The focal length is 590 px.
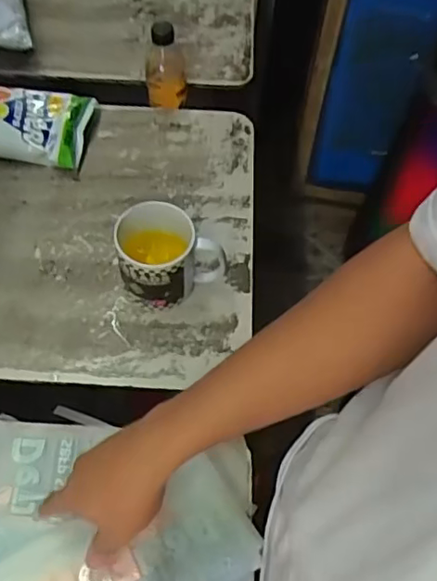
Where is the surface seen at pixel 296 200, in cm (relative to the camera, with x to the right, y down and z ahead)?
(22.3, -25.8, 172.2)

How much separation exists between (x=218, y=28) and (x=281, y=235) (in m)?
0.845

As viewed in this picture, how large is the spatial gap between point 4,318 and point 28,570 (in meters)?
0.275

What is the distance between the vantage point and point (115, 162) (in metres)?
0.771

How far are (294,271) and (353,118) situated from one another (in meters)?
0.444

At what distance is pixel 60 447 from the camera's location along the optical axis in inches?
22.84

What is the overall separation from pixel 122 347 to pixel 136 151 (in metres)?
0.281

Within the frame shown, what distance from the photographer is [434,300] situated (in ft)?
1.197

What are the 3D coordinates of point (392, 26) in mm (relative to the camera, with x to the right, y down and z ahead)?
(396, -601, 1389)

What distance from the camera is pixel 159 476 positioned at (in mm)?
419

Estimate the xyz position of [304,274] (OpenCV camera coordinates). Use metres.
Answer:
(0.242, -0.043, 1.678)

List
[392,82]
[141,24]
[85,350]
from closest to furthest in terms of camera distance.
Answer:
1. [85,350]
2. [141,24]
3. [392,82]

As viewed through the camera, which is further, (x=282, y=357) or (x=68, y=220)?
(x=68, y=220)

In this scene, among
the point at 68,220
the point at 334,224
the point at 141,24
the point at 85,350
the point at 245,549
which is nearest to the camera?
the point at 245,549

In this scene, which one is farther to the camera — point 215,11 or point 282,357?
point 215,11

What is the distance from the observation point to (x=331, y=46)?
4.884 feet

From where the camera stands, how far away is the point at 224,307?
2.225 ft

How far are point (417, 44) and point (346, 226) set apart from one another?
523mm

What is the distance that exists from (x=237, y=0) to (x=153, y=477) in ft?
2.591

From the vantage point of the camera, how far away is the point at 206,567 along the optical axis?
0.497m

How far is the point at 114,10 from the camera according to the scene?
93.8 centimetres

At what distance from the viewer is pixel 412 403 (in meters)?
0.305

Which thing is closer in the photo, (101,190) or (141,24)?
(101,190)
